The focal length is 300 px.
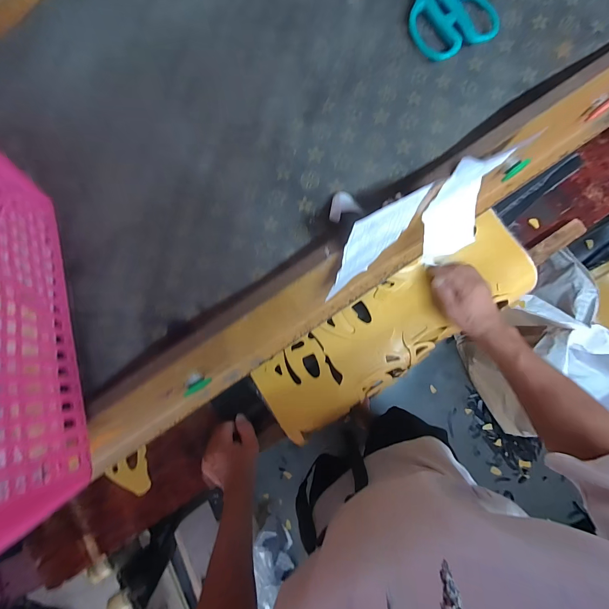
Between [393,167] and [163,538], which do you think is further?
[163,538]

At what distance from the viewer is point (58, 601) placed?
71.0cm

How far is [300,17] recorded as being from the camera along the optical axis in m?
0.35

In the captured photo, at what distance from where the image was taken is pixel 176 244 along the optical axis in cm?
31.7

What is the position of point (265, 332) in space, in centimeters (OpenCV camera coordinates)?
(-6.8, 5.0, 53.7)

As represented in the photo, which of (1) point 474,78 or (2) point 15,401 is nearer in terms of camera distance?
(2) point 15,401

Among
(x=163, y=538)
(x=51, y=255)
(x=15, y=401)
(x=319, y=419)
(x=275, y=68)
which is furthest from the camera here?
(x=163, y=538)

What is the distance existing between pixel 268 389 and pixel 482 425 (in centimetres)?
123.4

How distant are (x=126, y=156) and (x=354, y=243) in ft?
0.87

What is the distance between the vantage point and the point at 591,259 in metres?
1.19

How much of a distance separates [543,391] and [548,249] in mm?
306

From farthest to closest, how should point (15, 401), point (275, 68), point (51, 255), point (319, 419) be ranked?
point (319, 419)
point (275, 68)
point (51, 255)
point (15, 401)

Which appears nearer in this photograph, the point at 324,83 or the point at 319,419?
the point at 324,83

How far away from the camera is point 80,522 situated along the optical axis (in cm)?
58.9

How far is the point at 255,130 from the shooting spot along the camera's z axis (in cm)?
32.6

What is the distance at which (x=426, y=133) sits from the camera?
31.4 centimetres

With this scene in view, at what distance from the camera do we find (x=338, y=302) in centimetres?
53.7

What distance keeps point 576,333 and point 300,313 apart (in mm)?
885

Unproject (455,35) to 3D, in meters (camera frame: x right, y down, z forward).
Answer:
(0.156, -0.279, 0.315)

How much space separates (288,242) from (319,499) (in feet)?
1.98

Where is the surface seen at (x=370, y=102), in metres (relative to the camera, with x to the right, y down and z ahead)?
(0.069, -0.213, 0.321)

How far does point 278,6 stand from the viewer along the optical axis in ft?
1.15

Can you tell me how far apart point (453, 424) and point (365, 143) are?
4.668 ft
